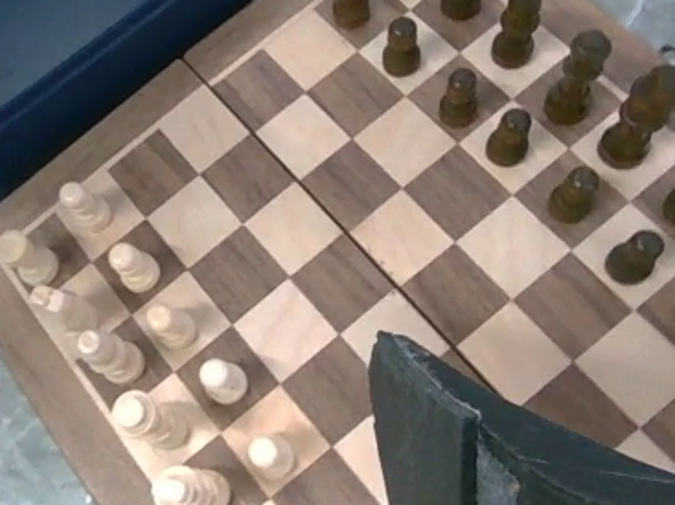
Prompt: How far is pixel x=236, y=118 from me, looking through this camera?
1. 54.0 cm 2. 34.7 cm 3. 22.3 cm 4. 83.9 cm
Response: 2

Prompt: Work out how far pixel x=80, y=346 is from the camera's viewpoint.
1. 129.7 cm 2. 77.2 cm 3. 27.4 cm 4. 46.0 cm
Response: 3

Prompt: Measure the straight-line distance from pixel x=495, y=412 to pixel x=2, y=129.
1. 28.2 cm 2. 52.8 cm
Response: 1

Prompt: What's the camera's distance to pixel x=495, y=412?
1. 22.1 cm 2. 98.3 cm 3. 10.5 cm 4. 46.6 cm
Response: 3

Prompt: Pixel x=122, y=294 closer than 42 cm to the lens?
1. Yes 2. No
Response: 1

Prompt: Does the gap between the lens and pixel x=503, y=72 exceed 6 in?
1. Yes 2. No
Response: 1

